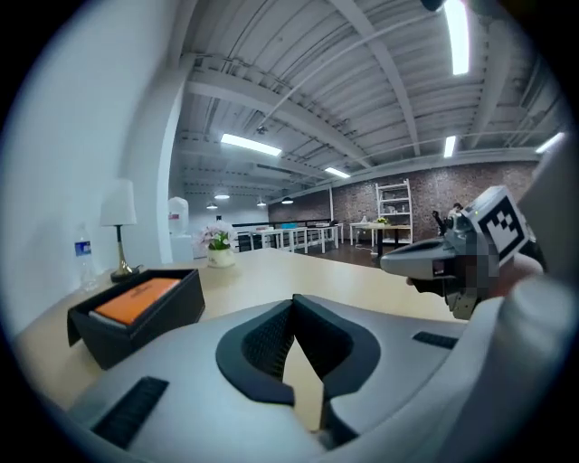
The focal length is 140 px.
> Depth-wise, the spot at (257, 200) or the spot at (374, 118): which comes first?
The spot at (374, 118)
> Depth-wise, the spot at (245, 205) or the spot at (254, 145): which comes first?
The spot at (254, 145)
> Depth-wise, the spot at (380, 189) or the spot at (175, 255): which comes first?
The spot at (175, 255)
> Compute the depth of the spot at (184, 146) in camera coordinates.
2.20 meters
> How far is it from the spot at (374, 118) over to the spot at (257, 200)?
4.63 meters
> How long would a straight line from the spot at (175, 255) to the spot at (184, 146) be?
2.48 meters
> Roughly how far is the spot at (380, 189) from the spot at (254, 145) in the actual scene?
3.99 meters
